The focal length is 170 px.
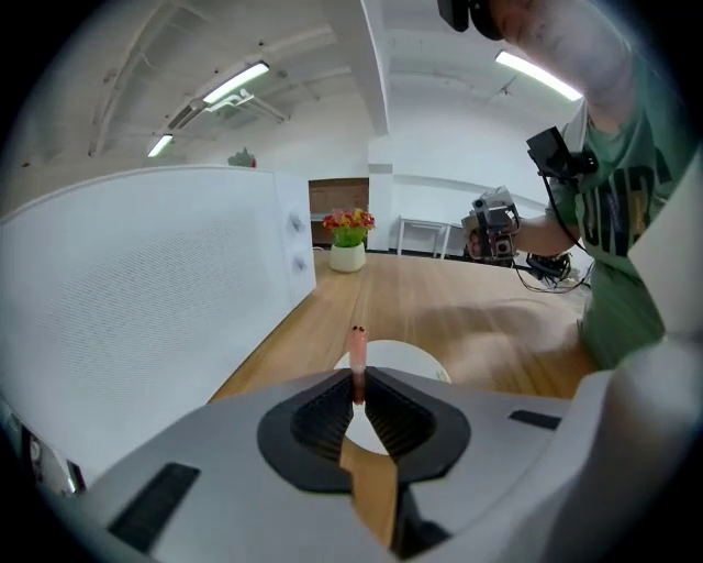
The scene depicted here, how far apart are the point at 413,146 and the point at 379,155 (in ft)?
2.01

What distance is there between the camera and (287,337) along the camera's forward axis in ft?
0.84

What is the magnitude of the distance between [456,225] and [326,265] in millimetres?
2682

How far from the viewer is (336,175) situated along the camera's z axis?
275.1 cm

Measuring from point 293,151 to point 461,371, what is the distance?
3.87 m

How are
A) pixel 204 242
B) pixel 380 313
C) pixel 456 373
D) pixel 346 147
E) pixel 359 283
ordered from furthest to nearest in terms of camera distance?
pixel 346 147, pixel 359 283, pixel 380 313, pixel 456 373, pixel 204 242

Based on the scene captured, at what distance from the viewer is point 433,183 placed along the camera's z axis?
2.45 meters

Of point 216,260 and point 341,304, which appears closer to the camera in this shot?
point 216,260

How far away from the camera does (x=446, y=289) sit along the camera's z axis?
15.95 inches

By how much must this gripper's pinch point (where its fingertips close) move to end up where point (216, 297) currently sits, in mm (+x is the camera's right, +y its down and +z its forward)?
(-150, -41, 35)

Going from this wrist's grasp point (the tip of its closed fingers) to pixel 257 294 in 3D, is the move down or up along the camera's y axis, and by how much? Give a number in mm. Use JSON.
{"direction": "up", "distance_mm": 41}

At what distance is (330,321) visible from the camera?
29.6cm

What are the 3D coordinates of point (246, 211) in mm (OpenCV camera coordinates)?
(-129, -90, 173)

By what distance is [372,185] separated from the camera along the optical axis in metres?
2.61

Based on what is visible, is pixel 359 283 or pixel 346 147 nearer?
pixel 359 283

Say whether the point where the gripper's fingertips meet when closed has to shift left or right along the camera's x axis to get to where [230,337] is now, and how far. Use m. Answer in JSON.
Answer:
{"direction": "left", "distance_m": 0.150}

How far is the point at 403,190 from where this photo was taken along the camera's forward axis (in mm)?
2614

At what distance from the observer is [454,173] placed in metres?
2.26

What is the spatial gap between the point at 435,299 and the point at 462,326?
0.10 metres

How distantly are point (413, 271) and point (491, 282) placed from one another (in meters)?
0.27

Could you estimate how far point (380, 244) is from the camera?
10.122 ft

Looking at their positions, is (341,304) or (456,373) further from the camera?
(341,304)

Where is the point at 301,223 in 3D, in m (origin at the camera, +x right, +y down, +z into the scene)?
(-0.092, -0.110, 0.281)

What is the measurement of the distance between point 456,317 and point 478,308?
82 millimetres

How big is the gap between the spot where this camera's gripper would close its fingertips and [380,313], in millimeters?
212

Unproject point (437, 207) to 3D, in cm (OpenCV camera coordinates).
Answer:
(151.2, -139.2, 262.8)

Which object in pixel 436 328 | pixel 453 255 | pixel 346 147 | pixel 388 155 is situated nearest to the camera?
pixel 436 328
